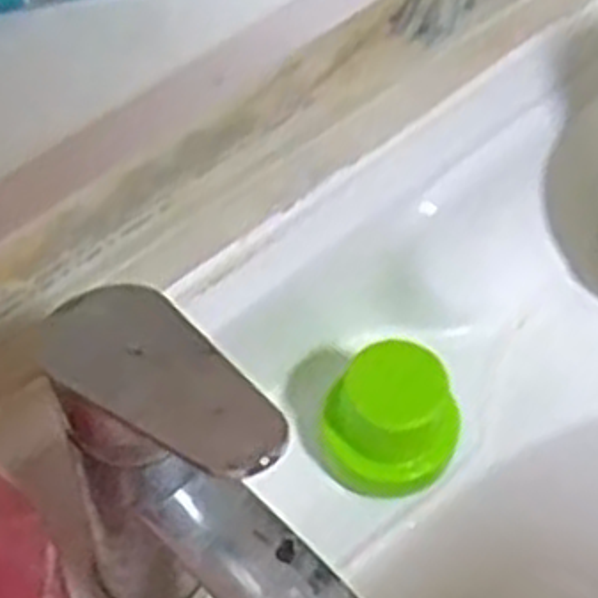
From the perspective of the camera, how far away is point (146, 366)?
0.360 meters

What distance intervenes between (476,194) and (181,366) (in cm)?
26.0

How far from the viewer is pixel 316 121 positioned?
51.3cm

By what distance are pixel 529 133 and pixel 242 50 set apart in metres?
0.392

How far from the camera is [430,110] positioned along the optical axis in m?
0.557

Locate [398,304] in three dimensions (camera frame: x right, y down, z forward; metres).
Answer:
(0.045, 0.003, 0.583)

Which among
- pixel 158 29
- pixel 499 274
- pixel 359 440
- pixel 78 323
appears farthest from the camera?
pixel 499 274

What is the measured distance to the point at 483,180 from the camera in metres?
0.581

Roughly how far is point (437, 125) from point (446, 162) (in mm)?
18

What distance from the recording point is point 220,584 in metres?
0.401

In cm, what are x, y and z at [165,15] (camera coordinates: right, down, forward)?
(-2.2, -4.6, 21.1)

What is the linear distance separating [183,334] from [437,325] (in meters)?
0.246

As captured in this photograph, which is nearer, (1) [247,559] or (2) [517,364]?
(1) [247,559]

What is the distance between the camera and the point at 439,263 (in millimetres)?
583

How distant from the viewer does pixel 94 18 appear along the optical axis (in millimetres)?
208

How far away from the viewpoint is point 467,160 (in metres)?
0.573

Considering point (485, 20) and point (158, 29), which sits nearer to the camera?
point (158, 29)

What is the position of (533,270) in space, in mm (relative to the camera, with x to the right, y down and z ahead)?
(110, -13, 608)

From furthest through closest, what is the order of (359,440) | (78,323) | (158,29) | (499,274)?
(499,274)
(359,440)
(78,323)
(158,29)

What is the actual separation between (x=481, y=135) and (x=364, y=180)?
0.206 feet

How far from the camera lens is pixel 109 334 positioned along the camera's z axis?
37.7 cm

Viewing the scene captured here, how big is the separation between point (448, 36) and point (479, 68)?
36mm
